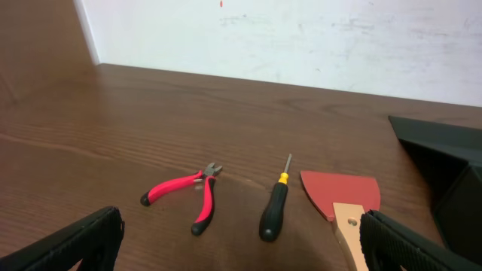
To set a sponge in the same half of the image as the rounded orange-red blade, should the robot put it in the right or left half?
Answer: right
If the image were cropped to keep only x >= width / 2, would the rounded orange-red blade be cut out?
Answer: no
